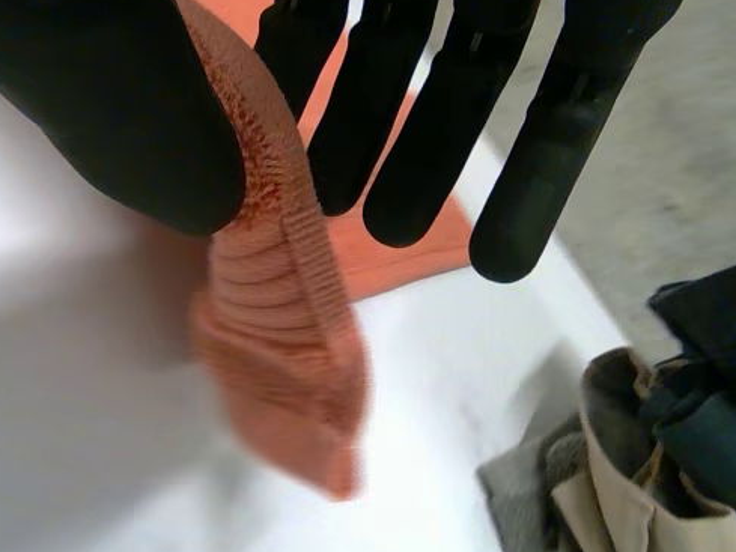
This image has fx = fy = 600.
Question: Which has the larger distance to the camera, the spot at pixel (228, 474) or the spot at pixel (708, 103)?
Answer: The spot at pixel (708, 103), by depth.

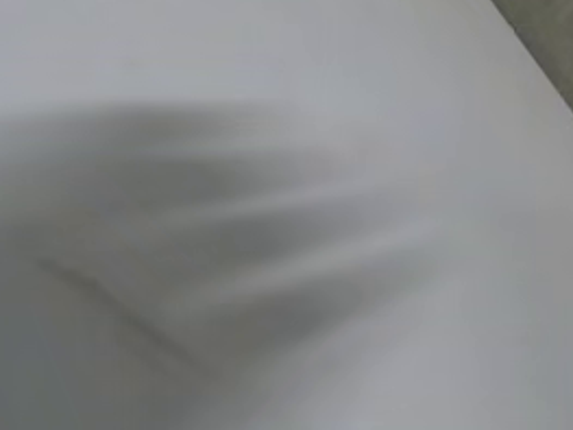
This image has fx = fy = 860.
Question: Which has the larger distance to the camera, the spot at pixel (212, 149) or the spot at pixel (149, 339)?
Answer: The spot at pixel (212, 149), by depth.

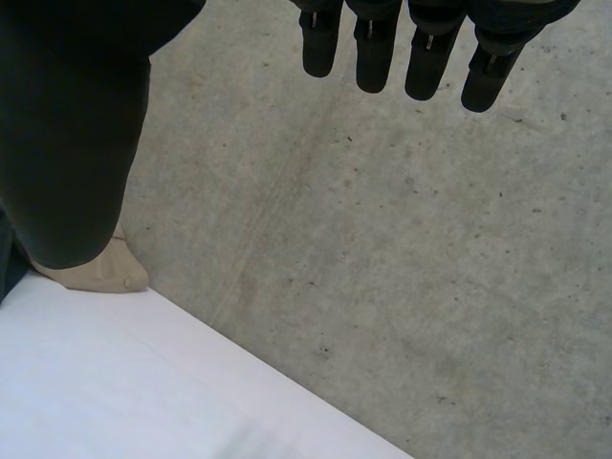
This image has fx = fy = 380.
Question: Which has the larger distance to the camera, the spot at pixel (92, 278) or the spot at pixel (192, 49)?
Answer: The spot at pixel (192, 49), by depth.

